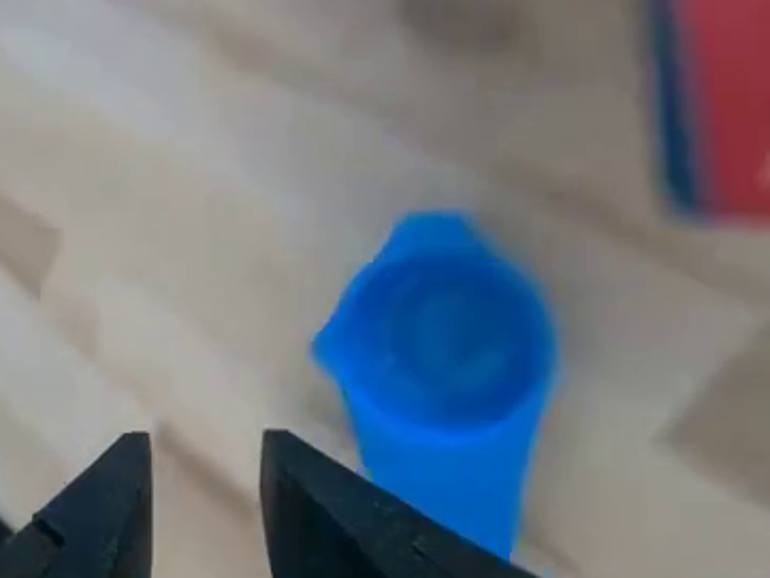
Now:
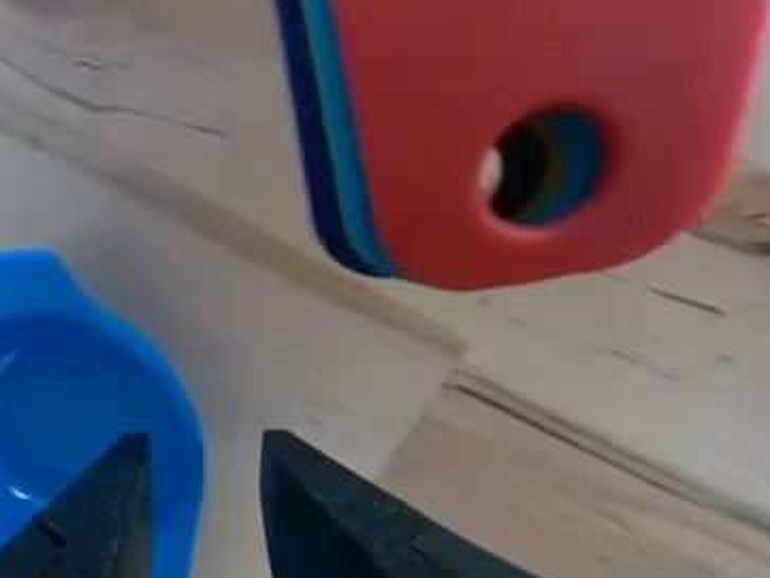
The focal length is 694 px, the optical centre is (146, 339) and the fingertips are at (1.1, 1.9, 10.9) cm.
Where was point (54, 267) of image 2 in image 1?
[460, 223]
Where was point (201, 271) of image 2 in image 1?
[559, 237]
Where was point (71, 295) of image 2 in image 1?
[472, 243]
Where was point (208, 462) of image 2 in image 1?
[556, 375]
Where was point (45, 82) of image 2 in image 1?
[446, 106]
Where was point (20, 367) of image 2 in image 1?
[430, 291]
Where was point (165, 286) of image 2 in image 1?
[530, 247]
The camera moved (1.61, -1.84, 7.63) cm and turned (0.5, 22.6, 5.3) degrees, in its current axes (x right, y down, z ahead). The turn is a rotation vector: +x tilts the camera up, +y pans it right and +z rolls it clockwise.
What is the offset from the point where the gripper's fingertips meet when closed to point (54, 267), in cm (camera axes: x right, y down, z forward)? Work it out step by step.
In image 1: (460, 223)
Lens distortion: small
With the camera's turn undone = (460, 223) rotated by (-0.5, -22.6, -5.3) degrees = (157, 225)
Disparity in x = 157 - 54 = 103 px
Pixels from centre = 157 - 146 = 11 px
Depth = (focal length × move right - pixels from centre × move ahead) / disparity = (694 × 1.61 - 11 × 7.63) / 103 = (1117.34 - 83.93) / 103 = 1033.41 / 103 = 10.0 cm
Right of the camera = (x - centre x) × depth / focal length = (54 - 146) × 10.0 / 694 = -1.3 cm
Down from the camera = (y - centre y) × depth / focal length = (267 - 339) × 10.0 / 694 = -1.0 cm
From the fingertips = (right, down, depth) - fingertips = (-1.3, -1.0, 10.0) - (1.1, 1.9, 10.9) = (-2.4, -2.9, -0.9) cm
Between the fingers? no
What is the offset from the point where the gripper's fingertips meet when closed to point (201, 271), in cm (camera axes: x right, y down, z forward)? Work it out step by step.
In image 1: (559, 237)
Lens distortion: small
With the camera's turn undone = (559, 237) rotated by (-0.5, -22.6, -5.3) degrees = (237, 235)
Disparity in x = 237 - 201 = 36 px
Pixels from centre = 237 - 146 = 91 px
Depth = (focal length × move right - pixels from centre × move ahead) / disparity = (694 × 1.61 - 91 × 7.63) / 36 = (1117.34 - 694.33) / 36 = 423.01 / 36 = 11.8 cm
Right of the camera = (x - centre x) × depth / focal length = (201 - 146) × 11.8 / 694 = 0.9 cm
Down from the camera = (y - centre y) × depth / focal length = (271 - 339) × 11.8 / 694 = -1.2 cm
From the fingertips = (right, down, depth) - fingertips = (0.9, -1.2, 11.8) - (1.1, 1.9, 10.9) = (-0.2, -3.1, 0.9) cm
Between the fingers? no
